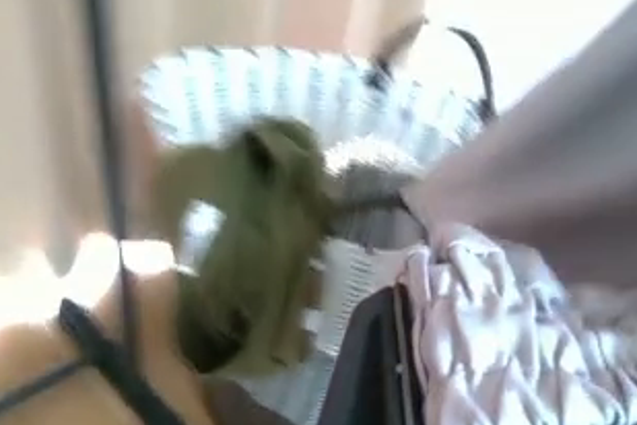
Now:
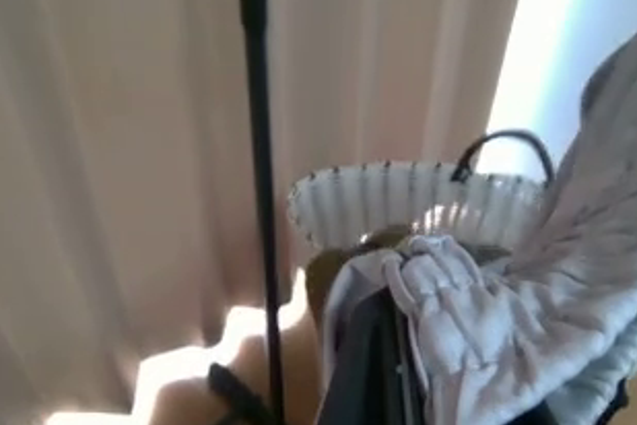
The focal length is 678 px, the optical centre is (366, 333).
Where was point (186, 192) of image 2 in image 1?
[12, 63]
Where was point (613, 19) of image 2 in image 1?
out of view
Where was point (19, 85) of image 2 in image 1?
out of view
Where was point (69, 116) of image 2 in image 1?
out of view
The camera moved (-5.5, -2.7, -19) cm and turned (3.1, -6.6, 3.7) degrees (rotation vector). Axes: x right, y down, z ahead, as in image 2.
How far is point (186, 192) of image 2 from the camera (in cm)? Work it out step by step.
Same point in image 1: (12, 63)
Lens distortion: small
Without the rotation = (12, 63) rotated by (-3.1, 6.6, -3.7) degrees = (97, 136)
Disparity in x = 97 − 186 = -89 px
Pixels from centre = 97 − 366 = -269 px
Depth = (focal length × move right − pixels from centre × move ahead) ÷ disparity = (678 × (-5.5) − (-269) × (-19)) ÷ (-89) = (-3729 − 5111) ÷ (-89) = -8840 ÷ (-89) = 99.3 cm
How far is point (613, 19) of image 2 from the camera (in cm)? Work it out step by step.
Same point in image 1: out of view, so can't triangulate
Estimated depth ≈ 124.3 cm
